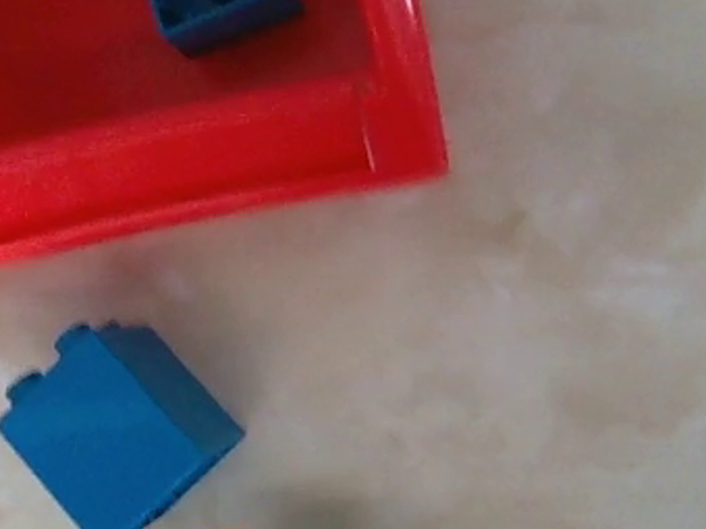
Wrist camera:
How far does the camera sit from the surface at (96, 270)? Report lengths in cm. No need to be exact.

21 centimeters

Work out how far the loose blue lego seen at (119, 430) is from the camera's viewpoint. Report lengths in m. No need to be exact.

0.18 meters

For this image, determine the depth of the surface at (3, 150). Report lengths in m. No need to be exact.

0.17 meters

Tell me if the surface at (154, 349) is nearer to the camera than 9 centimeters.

no

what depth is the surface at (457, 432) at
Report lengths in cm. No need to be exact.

20 centimeters

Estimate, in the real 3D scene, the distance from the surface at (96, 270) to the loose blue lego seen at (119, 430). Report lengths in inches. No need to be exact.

2 inches

